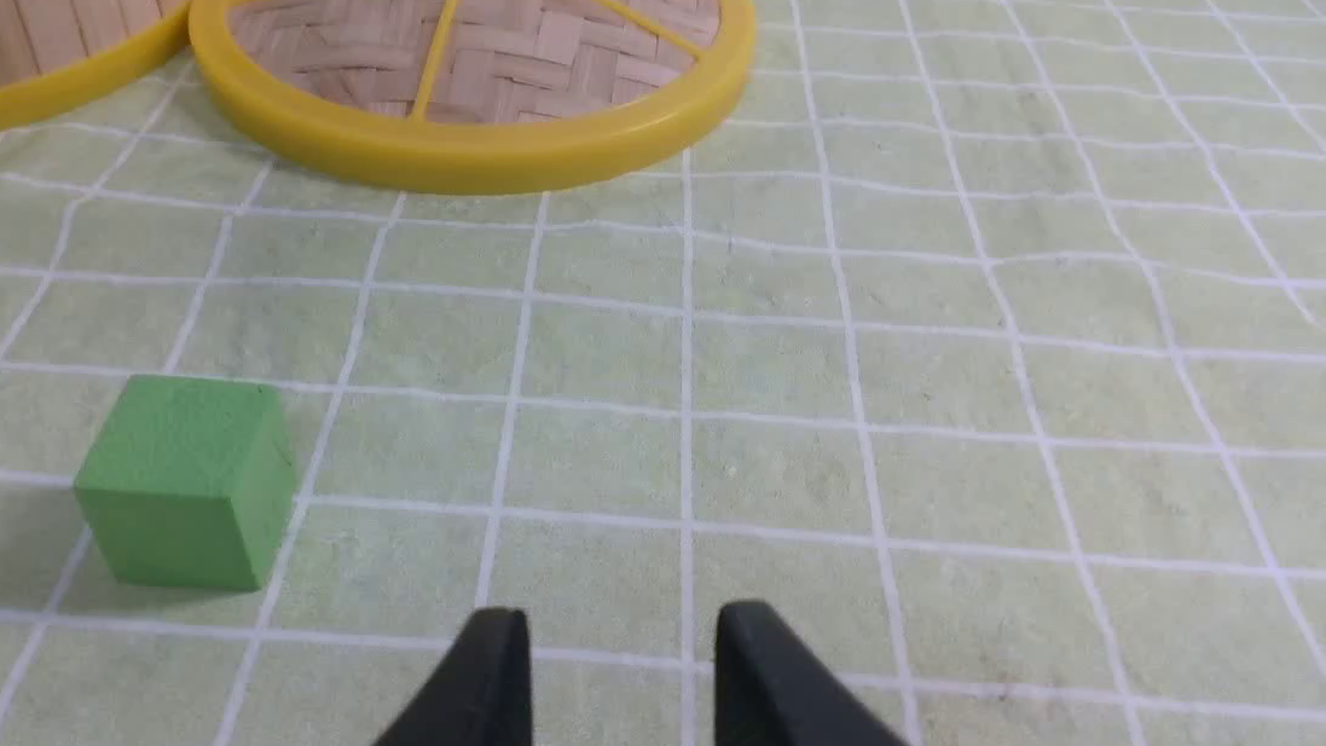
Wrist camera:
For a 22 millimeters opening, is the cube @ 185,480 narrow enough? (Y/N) N
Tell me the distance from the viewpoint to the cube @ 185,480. 9.2 inches
